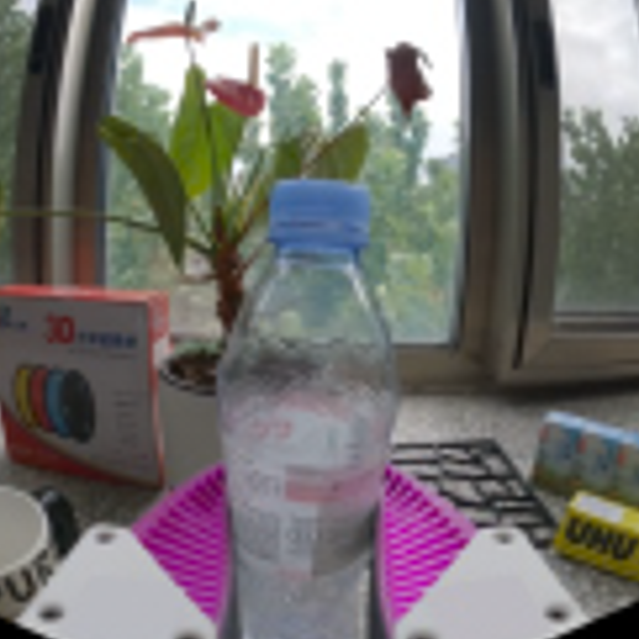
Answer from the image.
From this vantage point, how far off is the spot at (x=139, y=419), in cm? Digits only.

43.5

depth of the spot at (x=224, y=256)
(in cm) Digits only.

41.4

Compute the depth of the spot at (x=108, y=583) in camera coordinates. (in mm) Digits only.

77

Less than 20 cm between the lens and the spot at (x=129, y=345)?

No

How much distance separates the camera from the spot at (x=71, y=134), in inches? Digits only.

25.2

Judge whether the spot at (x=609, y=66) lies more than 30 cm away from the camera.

Yes

